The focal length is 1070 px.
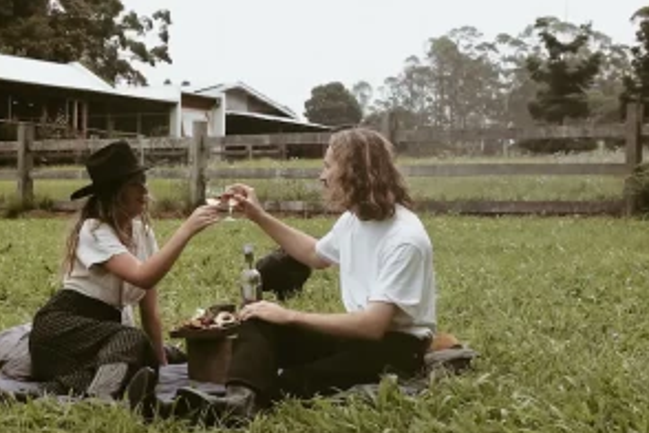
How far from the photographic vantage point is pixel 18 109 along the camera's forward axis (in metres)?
35.8

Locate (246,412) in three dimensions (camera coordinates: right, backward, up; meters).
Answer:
(-0.30, -3.99, -0.73)

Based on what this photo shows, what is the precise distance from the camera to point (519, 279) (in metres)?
7.62

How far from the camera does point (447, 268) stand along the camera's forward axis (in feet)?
27.4

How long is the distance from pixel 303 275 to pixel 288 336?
8.77 ft

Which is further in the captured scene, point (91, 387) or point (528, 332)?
point (528, 332)

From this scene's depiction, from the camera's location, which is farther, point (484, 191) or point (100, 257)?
point (484, 191)

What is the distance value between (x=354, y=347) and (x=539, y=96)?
42.7 m

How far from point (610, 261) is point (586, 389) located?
431 cm

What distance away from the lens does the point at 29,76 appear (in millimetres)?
34240

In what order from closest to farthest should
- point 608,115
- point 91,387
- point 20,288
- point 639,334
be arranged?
point 91,387
point 639,334
point 20,288
point 608,115

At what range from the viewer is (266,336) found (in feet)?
13.7

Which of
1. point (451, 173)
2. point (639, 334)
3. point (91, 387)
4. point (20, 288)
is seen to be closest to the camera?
point (91, 387)

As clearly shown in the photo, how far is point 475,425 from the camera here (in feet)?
12.4

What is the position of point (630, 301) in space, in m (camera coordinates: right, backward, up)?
(1.78, -6.55, -0.50)

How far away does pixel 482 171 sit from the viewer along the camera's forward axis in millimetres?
13671

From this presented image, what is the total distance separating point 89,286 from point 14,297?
2691 millimetres

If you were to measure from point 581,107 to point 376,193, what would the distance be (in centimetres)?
4215

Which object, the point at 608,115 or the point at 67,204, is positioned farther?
the point at 608,115

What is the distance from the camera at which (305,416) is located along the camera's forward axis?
13.0 ft

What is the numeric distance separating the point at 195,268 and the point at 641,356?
4.09m

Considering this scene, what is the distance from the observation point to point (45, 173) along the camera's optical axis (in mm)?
14939

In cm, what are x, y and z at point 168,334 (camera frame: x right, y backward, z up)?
(-80, -545, -61)
